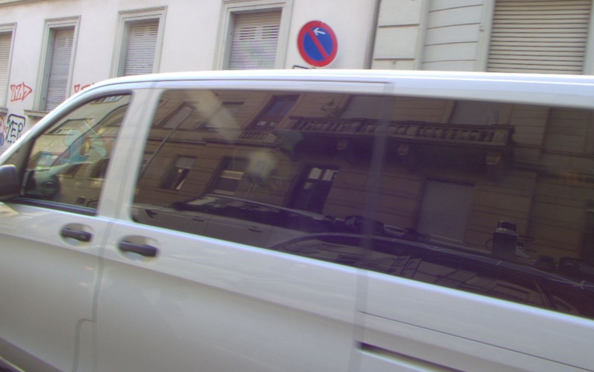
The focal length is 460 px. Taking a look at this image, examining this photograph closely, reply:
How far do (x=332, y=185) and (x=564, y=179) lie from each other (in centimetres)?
66

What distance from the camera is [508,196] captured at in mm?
1185

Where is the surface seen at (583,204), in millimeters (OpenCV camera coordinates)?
(722, 43, 1139)

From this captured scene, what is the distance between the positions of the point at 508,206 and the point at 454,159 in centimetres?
19

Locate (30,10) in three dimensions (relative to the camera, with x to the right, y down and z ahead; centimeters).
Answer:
(-628, -397, 1095)

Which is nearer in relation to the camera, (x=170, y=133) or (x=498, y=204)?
(x=498, y=204)

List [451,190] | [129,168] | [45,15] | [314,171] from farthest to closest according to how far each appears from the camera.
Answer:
[45,15] > [129,168] > [314,171] > [451,190]

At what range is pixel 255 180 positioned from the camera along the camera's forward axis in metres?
1.67

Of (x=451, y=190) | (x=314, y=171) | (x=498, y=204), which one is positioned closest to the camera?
(x=498, y=204)

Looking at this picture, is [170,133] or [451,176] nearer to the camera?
[451,176]

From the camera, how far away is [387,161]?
1.42 metres

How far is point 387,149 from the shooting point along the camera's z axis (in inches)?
55.3

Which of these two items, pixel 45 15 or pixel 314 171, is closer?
pixel 314 171

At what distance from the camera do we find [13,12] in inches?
449

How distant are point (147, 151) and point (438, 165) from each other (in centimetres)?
131

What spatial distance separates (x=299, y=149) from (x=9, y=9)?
42.5 ft

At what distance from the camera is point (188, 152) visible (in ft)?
5.86

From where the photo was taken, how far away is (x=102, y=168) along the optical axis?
82.2 inches

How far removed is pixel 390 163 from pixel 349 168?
13cm

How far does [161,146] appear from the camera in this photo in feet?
6.97

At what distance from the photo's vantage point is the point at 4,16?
11.6 m

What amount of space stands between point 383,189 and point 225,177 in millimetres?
584

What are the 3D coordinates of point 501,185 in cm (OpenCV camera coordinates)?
(55, 0, 123)
